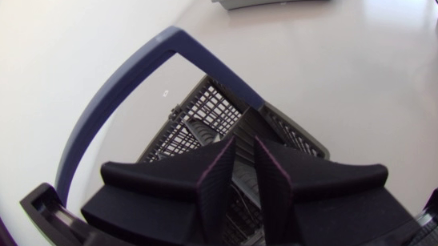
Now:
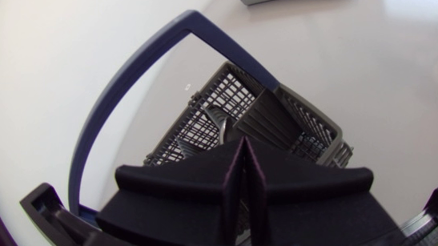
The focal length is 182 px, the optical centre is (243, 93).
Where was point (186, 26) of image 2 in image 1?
[170, 47]
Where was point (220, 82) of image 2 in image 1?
[201, 94]
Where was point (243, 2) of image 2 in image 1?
[224, 6]
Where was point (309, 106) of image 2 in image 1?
[296, 126]
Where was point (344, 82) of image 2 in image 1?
[326, 92]
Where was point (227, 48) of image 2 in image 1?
[210, 67]
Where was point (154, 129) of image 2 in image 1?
[133, 136]
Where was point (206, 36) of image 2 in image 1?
[191, 56]
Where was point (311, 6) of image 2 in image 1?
[293, 13]
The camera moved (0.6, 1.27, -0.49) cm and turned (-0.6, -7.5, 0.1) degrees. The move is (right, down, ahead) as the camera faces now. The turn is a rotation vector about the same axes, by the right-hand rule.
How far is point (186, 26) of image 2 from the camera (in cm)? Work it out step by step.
Same point in image 1: (170, 47)
Lens distortion: too large to triangulate
Depth by eye ≈ 9.1 cm
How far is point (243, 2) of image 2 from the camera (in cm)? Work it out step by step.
Same point in image 1: (224, 6)
Lens distortion: too large to triangulate
Depth by eye ≈ 50.9 cm
